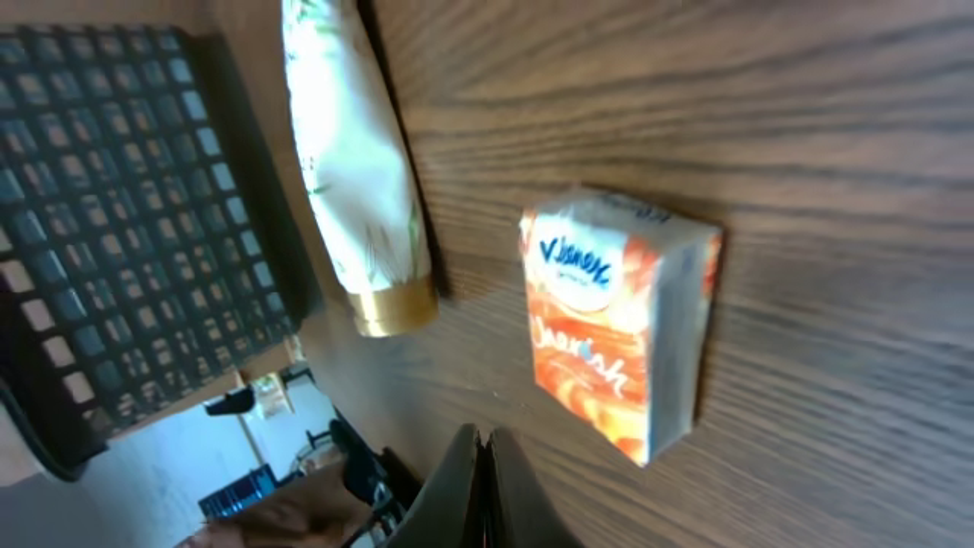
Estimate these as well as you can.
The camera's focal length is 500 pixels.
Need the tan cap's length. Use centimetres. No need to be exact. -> 4
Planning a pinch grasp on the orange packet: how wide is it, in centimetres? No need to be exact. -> 5
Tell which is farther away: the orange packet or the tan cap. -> tan cap
